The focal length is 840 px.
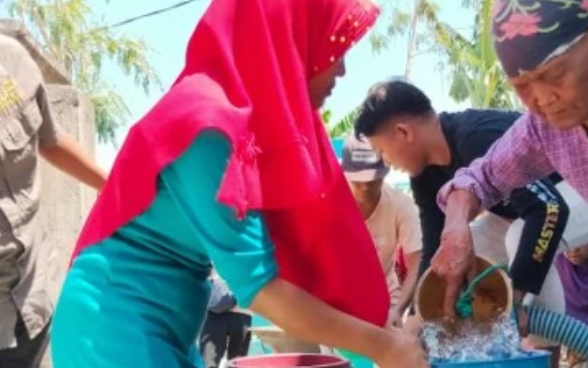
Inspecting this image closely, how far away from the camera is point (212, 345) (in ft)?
22.4

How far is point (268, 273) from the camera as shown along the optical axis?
1.69 m

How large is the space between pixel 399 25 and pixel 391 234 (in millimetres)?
16394

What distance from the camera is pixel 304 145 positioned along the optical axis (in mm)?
1762

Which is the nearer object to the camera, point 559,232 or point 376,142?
point 559,232

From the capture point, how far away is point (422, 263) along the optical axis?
3.71m

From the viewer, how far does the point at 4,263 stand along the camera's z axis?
274 centimetres

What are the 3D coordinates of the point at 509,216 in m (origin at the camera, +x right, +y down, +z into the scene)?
(0.90, 0.13, 3.45)

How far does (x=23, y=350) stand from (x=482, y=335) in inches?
60.7

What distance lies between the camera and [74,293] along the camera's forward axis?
1.88m

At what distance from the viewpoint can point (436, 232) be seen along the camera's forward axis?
3610 millimetres

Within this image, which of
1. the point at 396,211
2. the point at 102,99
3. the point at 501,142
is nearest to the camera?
the point at 501,142

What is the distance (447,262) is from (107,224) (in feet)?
3.18

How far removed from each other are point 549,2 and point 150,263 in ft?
3.45

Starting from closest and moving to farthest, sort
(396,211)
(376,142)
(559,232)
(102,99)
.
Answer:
(559,232), (376,142), (396,211), (102,99)

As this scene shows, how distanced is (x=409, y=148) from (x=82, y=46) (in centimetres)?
2058

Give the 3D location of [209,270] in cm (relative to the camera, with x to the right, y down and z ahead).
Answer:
(-20, 21, 201)

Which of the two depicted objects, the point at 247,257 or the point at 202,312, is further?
the point at 202,312

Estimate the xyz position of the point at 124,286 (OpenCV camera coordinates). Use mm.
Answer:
(-369, 224, 1832)

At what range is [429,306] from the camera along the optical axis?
242 cm

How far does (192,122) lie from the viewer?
5.38 feet

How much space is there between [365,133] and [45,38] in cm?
1937
